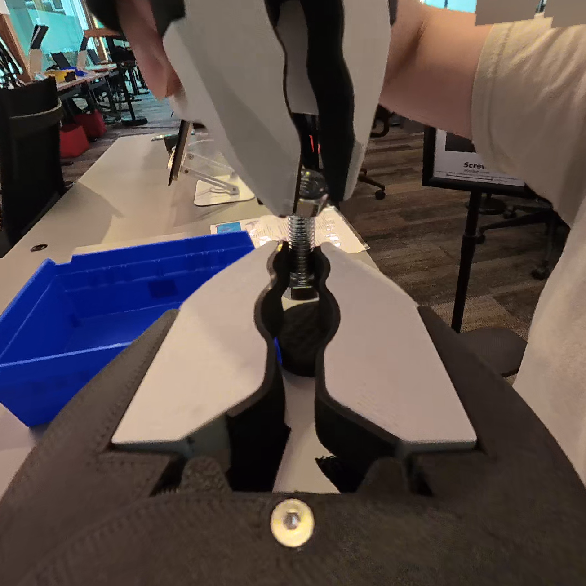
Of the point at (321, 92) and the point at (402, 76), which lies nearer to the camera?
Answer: The point at (321, 92) is nearer the lens.
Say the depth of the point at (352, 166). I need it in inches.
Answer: Approximately 4 inches.
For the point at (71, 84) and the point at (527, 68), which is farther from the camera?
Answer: It would be the point at (71, 84).
